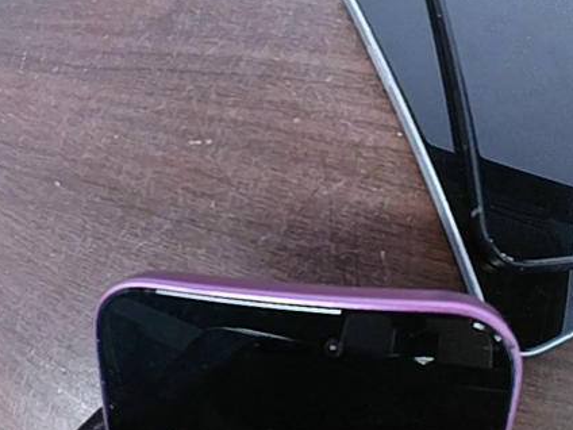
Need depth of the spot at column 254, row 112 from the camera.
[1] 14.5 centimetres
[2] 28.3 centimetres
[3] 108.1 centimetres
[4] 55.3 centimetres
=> 1
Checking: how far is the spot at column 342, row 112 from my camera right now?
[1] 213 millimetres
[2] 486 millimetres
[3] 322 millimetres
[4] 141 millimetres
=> 4
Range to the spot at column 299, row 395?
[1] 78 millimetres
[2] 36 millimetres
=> 1
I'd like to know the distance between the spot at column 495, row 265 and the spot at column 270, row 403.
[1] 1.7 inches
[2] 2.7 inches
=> 2
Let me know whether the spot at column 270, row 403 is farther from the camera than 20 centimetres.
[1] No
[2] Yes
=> 1
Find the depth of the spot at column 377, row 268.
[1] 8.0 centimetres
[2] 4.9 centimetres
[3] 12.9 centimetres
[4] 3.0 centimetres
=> 3
